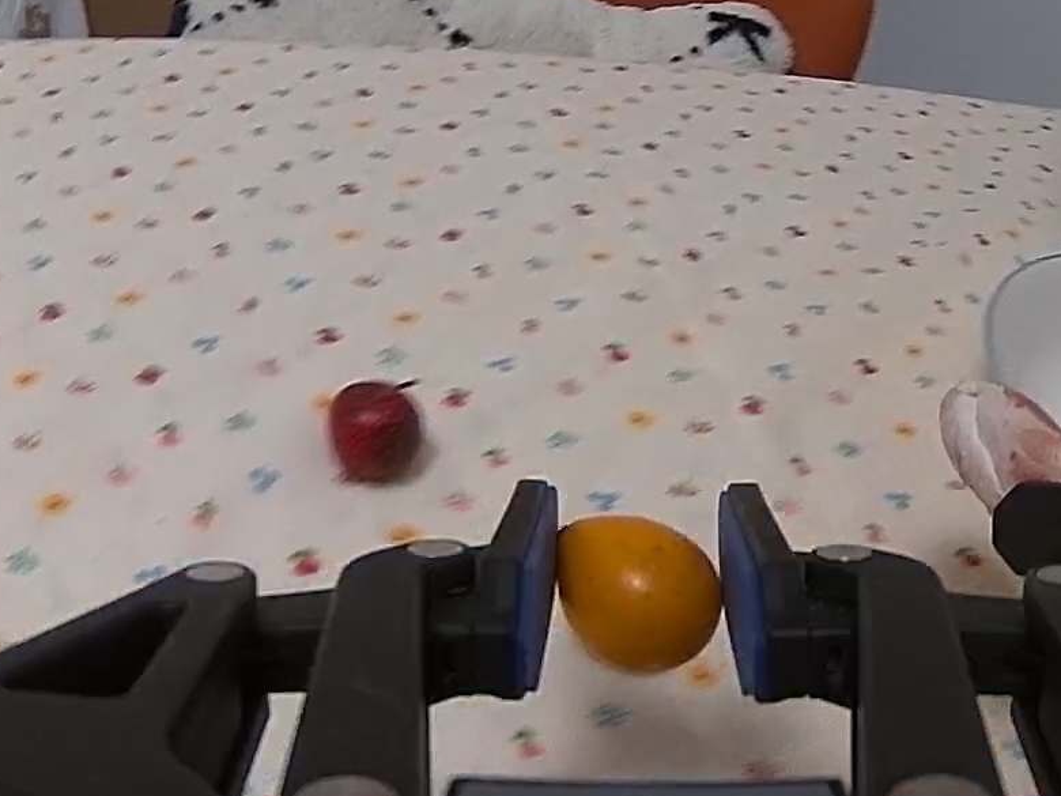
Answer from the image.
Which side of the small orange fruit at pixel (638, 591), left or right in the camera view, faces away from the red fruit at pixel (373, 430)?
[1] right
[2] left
[1] right
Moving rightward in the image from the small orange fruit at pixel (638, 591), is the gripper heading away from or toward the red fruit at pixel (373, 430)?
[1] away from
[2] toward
[1] away from
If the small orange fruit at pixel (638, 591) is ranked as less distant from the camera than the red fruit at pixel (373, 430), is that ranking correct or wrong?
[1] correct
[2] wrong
[1] correct
